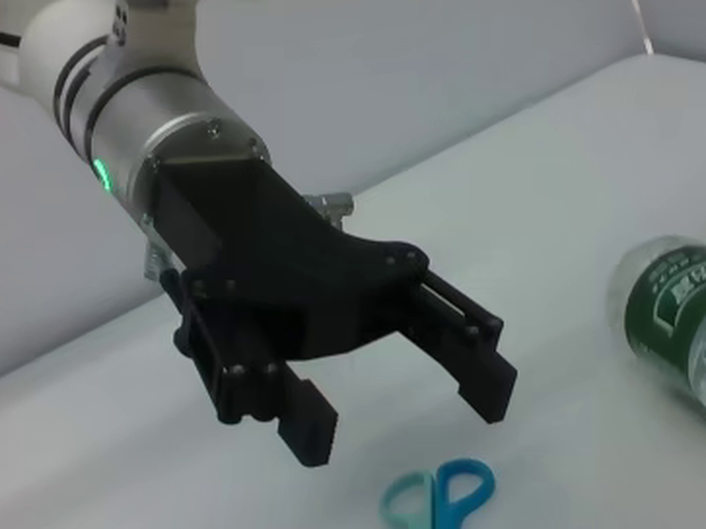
I need to know which is nearer the camera, the spot at (x=24, y=43) or the spot at (x=247, y=195).
=> spot at (x=247, y=195)
Let me know the depth of the spot at (x=115, y=172). (Unit: cm) Number only.
=> 44
The spot at (x=391, y=168) or the spot at (x=372, y=456): which one is nearer the camera?
=> spot at (x=372, y=456)
The spot at (x=456, y=174) — depth (cm)? Number only.
=> 88
depth of the spot at (x=450, y=82)
(Unit: cm) Number only.
=> 93
Distance from the spot at (x=247, y=195) to the spot at (x=450, y=82) (cm)? Number only.
=> 54
How long would a straight line from the spot at (x=391, y=168) to the spot at (x=24, y=43) be (cm)? Number only.
=> 47
